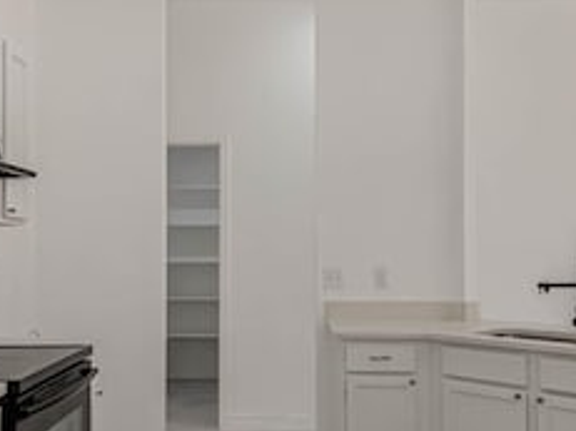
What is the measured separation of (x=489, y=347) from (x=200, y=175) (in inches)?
157

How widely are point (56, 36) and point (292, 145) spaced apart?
1857mm

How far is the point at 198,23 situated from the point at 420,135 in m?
2.02

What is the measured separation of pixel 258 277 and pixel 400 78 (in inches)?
73.8

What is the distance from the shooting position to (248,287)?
18.6 ft

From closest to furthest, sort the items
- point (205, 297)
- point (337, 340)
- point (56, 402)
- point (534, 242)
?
point (56, 402), point (337, 340), point (534, 242), point (205, 297)

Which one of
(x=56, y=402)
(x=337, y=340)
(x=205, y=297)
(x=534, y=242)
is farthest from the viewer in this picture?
(x=205, y=297)

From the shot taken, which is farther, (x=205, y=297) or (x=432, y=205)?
(x=205, y=297)

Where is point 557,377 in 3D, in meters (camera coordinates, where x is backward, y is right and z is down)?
(-3.24, 1.08, 0.66)

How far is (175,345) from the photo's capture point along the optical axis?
24.4 feet

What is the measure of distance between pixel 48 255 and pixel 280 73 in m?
2.16

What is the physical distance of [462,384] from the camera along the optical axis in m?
3.64

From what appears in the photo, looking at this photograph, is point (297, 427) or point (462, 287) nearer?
point (462, 287)

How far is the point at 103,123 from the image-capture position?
449 cm

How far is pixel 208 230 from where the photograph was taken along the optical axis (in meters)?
7.02

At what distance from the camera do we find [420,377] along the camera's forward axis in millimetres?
3808

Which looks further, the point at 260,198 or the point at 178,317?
the point at 178,317

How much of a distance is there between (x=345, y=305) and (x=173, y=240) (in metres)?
2.91

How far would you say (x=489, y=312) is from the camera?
18.4ft

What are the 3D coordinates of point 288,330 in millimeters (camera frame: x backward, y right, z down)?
(-5664, -3, 812)

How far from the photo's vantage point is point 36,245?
441 cm

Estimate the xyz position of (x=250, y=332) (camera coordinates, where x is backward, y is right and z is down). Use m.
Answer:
(-5.65, -0.27, 0.83)

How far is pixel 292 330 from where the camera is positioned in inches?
223
